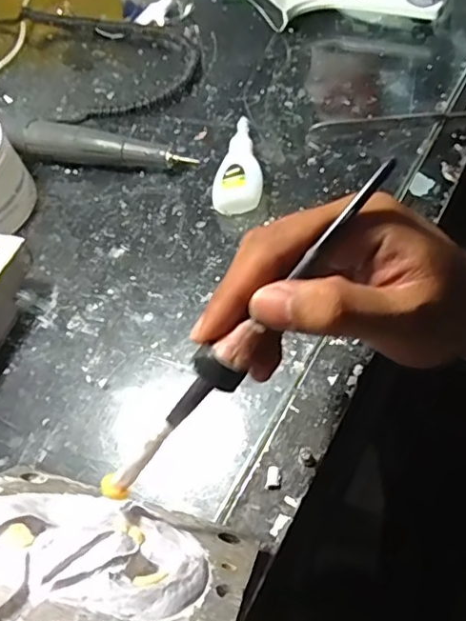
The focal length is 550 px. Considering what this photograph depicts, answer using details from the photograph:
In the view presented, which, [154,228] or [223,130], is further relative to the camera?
[223,130]

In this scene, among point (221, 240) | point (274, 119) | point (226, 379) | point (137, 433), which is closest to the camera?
point (226, 379)

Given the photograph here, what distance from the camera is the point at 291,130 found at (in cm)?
44.4

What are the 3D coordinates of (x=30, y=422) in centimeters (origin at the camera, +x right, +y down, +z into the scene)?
(-11.4, 6.6, 33.6)

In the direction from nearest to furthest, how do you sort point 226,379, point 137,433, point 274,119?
point 226,379 < point 137,433 < point 274,119

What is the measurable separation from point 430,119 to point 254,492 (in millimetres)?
309

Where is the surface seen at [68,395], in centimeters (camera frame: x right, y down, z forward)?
(-9.5, 5.1, 34.1)

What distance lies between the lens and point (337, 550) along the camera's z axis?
975mm

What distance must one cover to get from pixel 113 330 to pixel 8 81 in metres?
0.303

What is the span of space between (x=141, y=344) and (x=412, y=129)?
262 mm

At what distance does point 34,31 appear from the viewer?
583mm

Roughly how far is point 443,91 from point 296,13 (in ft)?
0.511

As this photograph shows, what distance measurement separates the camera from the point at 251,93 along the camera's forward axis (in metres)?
0.475

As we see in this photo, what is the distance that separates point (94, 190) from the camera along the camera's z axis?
0.439 m

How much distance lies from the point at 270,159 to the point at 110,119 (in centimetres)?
14.4

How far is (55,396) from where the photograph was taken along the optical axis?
0.342m

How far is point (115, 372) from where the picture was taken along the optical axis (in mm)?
344

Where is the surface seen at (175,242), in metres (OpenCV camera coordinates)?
(-0.037, -0.047, 0.394)

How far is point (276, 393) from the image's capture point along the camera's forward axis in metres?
0.317

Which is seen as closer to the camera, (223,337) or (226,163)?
(223,337)

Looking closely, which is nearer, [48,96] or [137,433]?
[137,433]

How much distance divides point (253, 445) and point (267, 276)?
0.415 ft

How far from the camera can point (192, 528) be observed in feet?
0.848
